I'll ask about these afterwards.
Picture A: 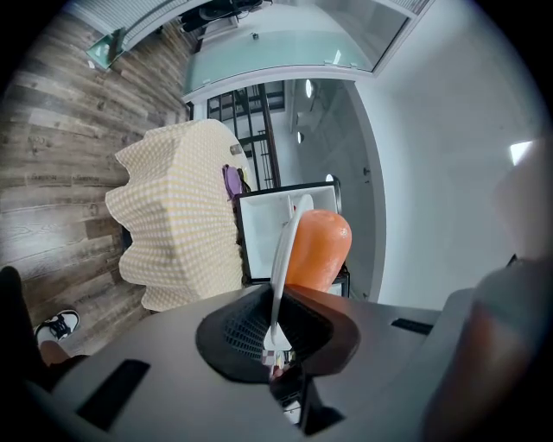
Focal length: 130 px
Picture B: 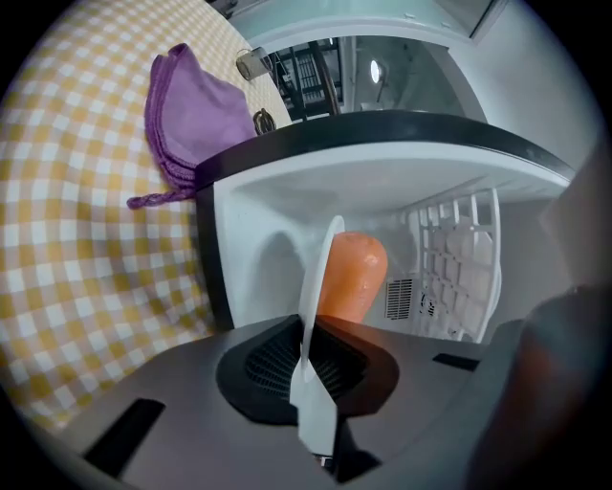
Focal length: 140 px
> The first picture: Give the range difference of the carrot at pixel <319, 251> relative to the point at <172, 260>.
Estimated -123 millimeters.
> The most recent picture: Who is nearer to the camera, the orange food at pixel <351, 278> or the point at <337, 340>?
The point at <337, 340> is the nearer one.
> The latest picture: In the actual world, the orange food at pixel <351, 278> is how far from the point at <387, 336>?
Estimated: 43 millimeters.
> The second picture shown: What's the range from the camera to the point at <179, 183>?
Approximately 75 millimeters.
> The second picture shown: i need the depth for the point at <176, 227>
It's roughly 79 millimeters from the lens.
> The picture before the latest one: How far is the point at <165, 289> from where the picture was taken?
Approximately 280 millimeters.
